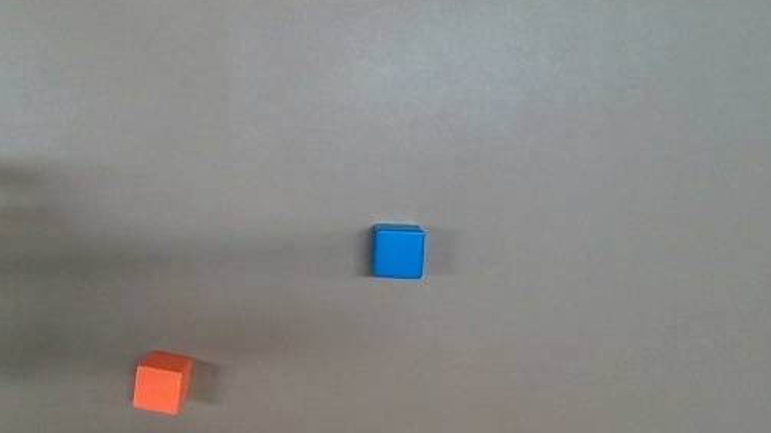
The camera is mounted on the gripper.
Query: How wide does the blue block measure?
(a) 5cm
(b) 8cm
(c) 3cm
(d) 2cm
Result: (a)
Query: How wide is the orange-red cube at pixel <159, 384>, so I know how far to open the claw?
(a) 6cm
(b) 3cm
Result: (a)
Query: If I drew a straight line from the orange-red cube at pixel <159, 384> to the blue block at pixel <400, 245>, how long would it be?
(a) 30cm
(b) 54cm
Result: (a)
